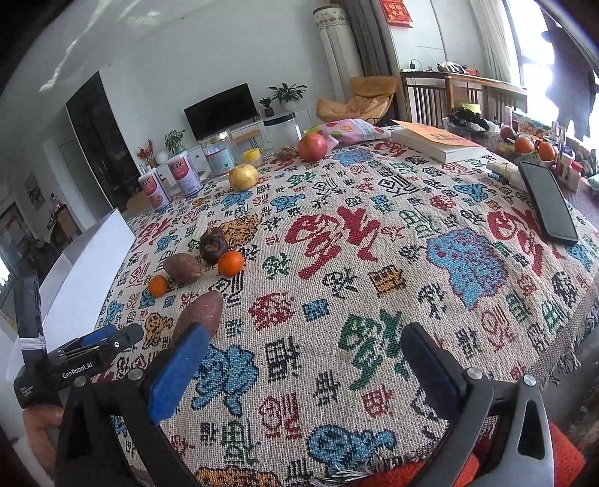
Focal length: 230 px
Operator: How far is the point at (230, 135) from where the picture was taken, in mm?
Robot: 531 mm
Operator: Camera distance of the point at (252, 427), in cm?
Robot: 14.0 cm
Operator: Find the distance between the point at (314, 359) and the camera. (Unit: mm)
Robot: 175 mm
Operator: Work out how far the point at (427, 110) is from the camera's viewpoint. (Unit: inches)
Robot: 62.7 in
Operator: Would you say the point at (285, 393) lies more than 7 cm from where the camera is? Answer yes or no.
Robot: Yes
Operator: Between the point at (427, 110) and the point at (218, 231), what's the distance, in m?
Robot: 2.243 m
